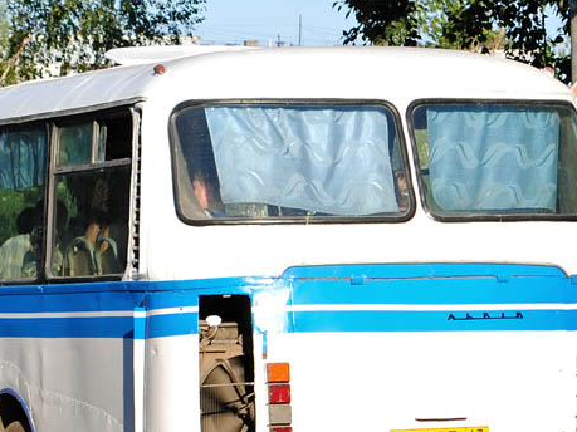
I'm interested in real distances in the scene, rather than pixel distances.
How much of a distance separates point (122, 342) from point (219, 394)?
540 millimetres

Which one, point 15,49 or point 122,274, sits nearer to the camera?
point 122,274

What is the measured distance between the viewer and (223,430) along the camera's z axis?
9117mm

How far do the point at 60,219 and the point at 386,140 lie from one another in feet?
5.78

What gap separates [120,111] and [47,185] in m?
0.88

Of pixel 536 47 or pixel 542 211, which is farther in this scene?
pixel 536 47

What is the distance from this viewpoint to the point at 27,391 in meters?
10.3

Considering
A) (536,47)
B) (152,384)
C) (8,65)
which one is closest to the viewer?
(152,384)

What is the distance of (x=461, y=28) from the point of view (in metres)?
18.7

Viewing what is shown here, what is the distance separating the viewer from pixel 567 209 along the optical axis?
972 centimetres

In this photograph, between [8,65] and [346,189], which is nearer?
[346,189]

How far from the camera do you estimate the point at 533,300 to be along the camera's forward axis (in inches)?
372

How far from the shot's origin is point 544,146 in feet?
32.3

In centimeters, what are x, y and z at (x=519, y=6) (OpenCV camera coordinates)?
(215, -195, 1843)

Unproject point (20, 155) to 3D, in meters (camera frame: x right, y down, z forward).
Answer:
(-1.44, -0.33, 10.51)

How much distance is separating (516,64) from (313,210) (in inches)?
58.9

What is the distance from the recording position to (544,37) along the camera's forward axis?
61.0 ft

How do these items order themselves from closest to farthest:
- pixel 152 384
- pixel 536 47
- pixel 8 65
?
pixel 152 384
pixel 536 47
pixel 8 65

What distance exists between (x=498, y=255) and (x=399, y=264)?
0.52 m

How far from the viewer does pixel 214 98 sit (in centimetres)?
928

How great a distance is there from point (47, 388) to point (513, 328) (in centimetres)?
245

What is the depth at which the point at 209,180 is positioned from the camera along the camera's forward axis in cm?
917

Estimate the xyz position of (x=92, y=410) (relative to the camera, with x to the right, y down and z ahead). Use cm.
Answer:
(-96, 96, 958)
